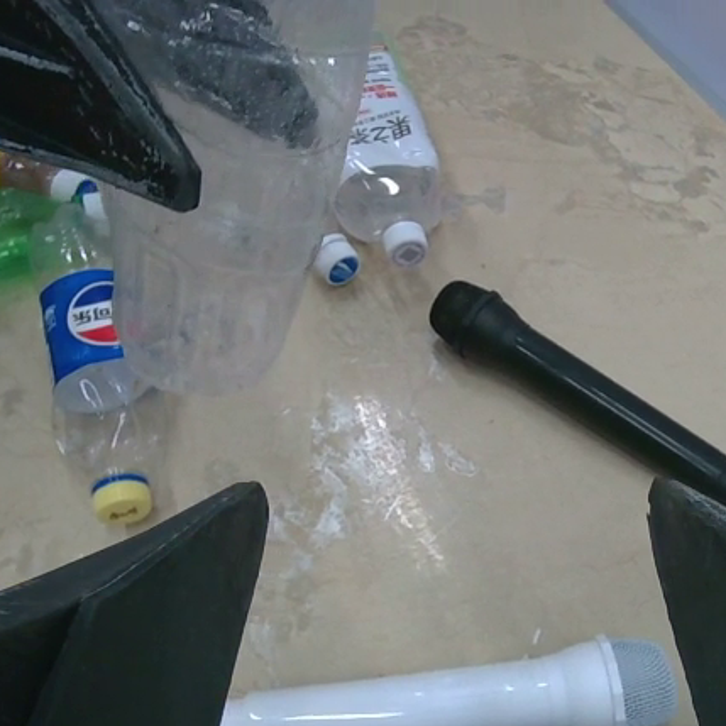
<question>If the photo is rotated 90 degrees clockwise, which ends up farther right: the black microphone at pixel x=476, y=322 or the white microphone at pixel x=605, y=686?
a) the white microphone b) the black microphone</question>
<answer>b)</answer>
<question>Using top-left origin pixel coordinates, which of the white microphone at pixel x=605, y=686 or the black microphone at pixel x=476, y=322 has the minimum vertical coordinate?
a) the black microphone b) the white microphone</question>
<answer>a)</answer>
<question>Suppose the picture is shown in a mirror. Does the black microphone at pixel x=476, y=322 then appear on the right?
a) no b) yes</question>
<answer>a)</answer>
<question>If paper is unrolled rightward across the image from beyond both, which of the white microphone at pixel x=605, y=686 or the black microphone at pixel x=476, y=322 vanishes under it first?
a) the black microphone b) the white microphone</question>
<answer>a)</answer>
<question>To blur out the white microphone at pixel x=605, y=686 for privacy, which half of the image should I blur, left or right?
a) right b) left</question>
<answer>a)</answer>
